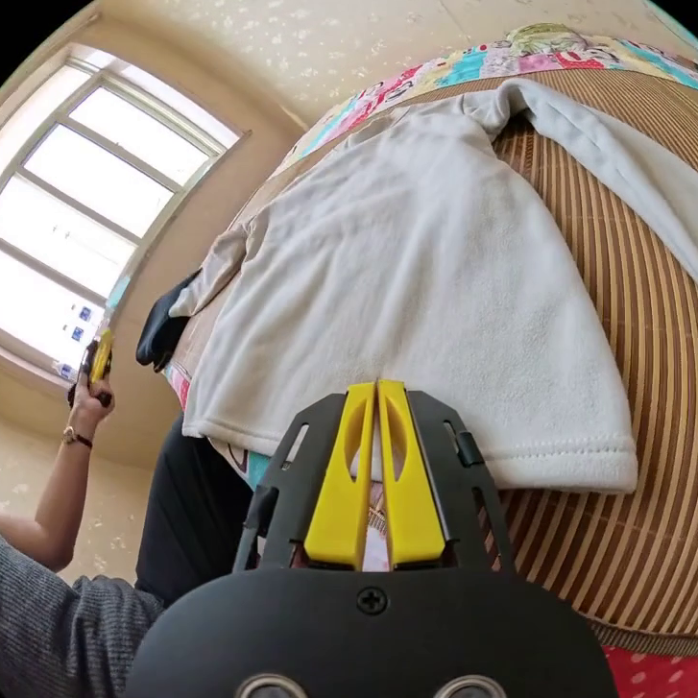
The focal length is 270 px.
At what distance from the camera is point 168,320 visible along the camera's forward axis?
0.740 metres

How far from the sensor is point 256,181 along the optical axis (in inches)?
59.98

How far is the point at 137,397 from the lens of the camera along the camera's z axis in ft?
4.222

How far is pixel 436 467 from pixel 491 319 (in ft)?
0.279

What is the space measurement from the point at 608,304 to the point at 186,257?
1737 mm

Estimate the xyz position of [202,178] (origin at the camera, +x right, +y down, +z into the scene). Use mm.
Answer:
(-884, -1050, 1354)

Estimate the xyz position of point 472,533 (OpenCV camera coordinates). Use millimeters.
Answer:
(31, 45, 53)

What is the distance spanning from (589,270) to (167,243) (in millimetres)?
1764

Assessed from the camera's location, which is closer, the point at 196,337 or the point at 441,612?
the point at 441,612

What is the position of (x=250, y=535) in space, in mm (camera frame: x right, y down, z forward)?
(-28, 47, 58)

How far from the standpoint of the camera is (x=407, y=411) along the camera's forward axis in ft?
0.319

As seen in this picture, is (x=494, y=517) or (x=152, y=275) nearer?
(x=494, y=517)

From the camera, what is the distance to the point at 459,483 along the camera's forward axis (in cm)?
6.7

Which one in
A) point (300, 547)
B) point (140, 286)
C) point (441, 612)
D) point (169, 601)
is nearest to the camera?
point (441, 612)

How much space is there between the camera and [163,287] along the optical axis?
1.331 meters

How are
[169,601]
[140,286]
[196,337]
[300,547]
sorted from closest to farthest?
[300,547], [169,601], [196,337], [140,286]

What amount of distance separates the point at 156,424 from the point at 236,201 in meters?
1.401

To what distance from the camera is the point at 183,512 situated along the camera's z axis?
32.1cm

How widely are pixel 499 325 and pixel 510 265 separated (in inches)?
1.54

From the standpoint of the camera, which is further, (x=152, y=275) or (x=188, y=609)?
(x=152, y=275)

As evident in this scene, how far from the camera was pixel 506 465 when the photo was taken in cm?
8.8

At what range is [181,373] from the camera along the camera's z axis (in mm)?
545

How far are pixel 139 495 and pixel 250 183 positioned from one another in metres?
1.891
